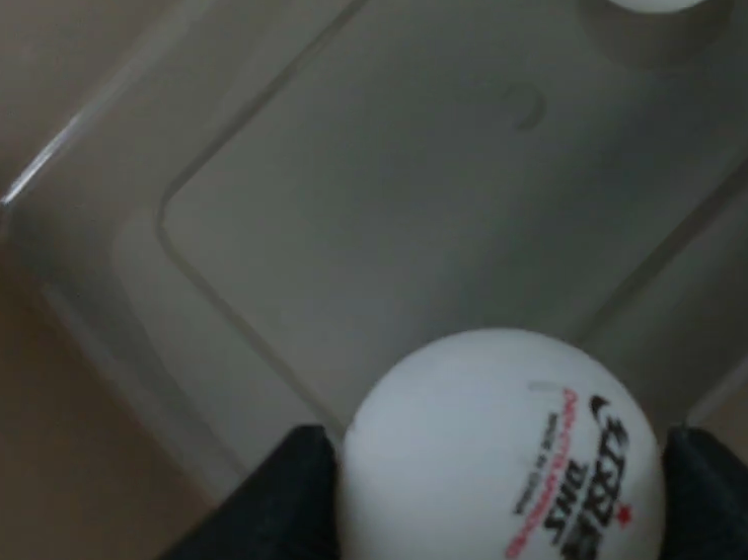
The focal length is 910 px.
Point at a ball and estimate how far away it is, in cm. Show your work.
Location: (500, 492)
Edge pixels: (341, 475), (661, 475)
Size in the image = 661 − 341 = 320 px
Physical size ≈ 3.7 cm
Distance from the camera = focal length × physical size ÷ size in the image = 910 × 3.7 ÷ 320 = 10.5 cm
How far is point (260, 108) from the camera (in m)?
0.231
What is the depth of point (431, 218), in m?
0.222
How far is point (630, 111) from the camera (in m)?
0.218
